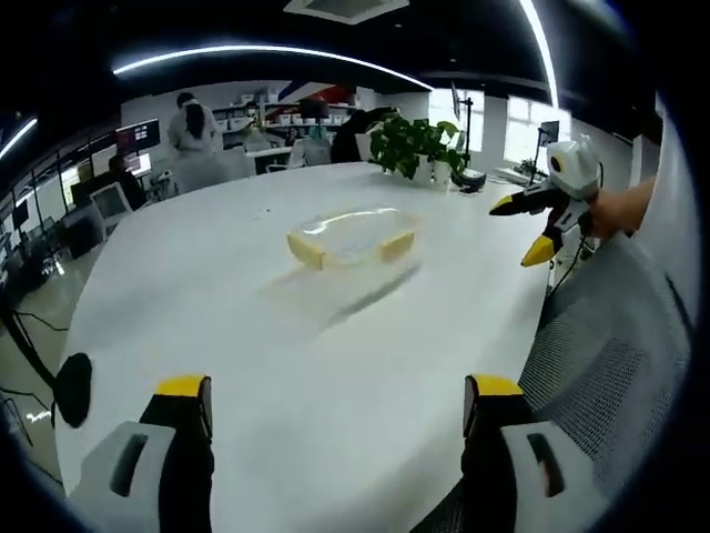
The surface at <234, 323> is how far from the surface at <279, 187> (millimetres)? 674
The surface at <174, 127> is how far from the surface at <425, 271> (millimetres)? 2687
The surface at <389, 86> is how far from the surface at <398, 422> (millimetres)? 7122
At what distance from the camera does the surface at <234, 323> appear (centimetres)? 23.9
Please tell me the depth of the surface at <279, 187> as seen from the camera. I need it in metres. 0.794
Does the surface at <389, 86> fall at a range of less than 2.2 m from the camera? No
